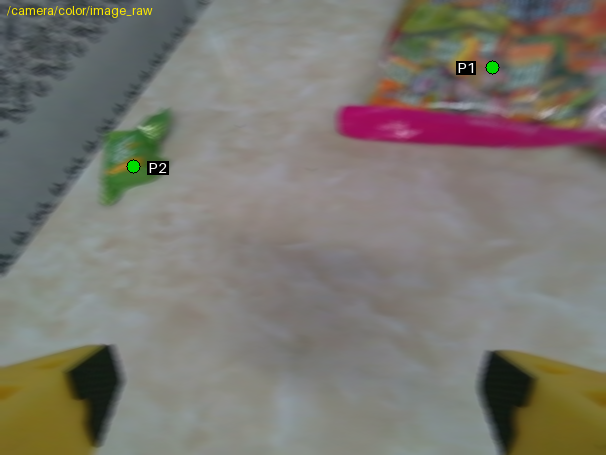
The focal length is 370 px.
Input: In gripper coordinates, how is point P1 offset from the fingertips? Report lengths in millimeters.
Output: Should be 134 mm to the right, 62 mm up and 212 mm forward.
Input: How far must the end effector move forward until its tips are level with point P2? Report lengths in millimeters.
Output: 223 mm more.
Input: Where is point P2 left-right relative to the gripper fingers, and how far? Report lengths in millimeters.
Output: About 134 mm to the left.
